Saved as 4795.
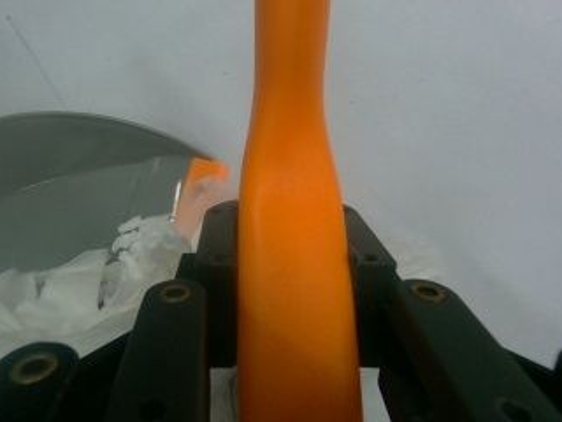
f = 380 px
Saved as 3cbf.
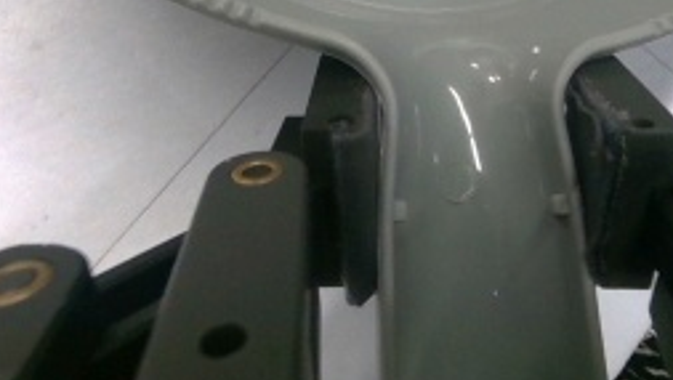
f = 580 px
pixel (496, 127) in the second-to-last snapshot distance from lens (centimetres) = 18
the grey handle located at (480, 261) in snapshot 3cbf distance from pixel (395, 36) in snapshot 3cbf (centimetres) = 5
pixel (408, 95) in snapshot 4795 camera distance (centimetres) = 19
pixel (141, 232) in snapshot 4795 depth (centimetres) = 16
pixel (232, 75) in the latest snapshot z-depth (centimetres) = 13
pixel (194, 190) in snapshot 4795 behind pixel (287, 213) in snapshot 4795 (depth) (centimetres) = 9
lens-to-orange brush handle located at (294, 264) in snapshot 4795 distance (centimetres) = 8
